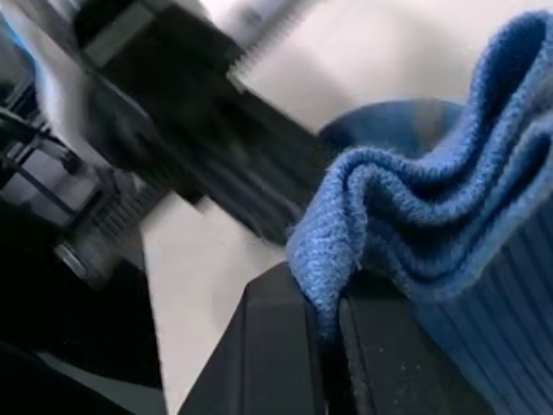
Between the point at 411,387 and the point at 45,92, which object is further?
the point at 45,92

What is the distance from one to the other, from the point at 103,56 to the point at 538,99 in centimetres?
10.6

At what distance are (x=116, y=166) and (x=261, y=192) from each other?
53mm

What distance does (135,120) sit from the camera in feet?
0.522

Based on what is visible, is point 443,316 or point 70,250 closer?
point 443,316

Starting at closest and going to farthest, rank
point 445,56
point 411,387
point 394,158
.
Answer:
point 411,387, point 394,158, point 445,56

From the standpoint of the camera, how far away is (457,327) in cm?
9.7

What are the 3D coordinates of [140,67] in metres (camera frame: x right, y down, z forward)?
(-0.035, -0.036, 0.155)

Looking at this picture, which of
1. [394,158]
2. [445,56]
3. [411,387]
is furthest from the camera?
[445,56]

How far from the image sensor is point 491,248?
3.47 inches

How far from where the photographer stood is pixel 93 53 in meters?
0.150

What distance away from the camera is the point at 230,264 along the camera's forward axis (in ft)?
0.814

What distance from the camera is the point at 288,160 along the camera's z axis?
15.3 cm

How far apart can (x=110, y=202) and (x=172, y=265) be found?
0.088 metres

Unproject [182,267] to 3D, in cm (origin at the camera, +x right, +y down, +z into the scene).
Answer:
(-4.2, 2.7, 26.5)

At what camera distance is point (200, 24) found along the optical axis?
0.161 meters

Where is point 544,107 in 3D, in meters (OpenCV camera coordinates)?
(0.038, -0.014, 0.088)

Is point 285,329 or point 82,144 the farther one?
point 82,144

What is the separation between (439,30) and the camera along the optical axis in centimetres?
25.7

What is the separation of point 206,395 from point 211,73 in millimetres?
112

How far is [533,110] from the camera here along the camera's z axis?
0.086 m
